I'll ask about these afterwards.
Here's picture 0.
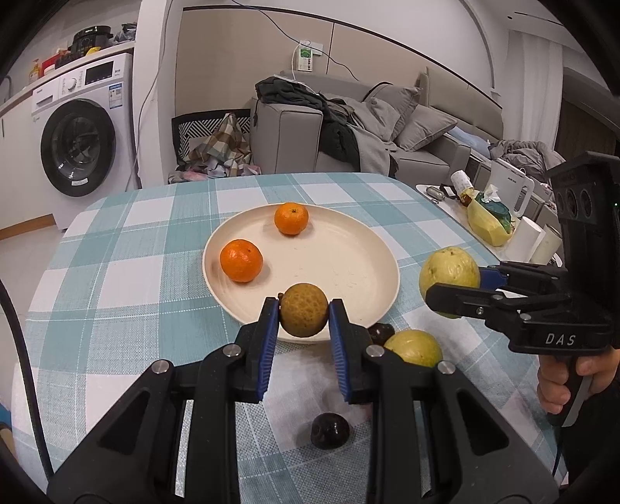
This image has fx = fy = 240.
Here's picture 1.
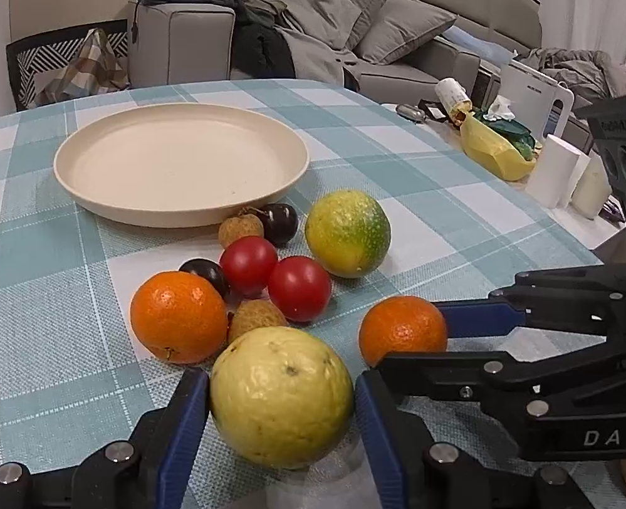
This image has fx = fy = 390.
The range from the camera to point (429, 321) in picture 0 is 26.5cm.
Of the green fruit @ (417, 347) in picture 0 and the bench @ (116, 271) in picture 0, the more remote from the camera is the bench.
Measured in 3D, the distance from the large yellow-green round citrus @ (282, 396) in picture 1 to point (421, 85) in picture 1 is 190.5cm.
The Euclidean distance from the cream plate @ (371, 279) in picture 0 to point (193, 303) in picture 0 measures 22.6cm.
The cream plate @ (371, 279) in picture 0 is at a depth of 30.7cm.
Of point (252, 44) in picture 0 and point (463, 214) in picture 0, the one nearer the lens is point (463, 214) in picture 0.
